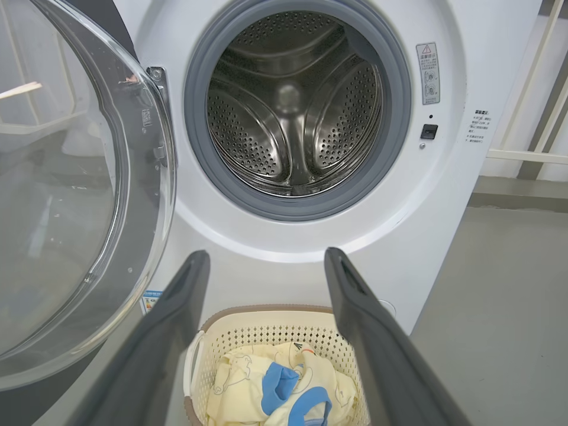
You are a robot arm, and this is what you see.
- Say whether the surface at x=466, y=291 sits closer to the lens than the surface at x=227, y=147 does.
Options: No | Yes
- No
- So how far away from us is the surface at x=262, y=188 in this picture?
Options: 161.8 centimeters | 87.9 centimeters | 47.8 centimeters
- 47.8 centimeters
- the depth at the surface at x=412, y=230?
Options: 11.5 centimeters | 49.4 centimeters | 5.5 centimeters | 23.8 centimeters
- 49.4 centimeters
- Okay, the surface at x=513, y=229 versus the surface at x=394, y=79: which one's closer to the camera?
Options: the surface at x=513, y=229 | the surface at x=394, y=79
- the surface at x=394, y=79
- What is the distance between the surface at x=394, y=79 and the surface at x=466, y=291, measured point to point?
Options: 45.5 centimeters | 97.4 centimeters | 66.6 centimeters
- 66.6 centimeters
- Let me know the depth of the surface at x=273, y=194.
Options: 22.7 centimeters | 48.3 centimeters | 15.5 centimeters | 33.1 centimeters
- 48.3 centimeters
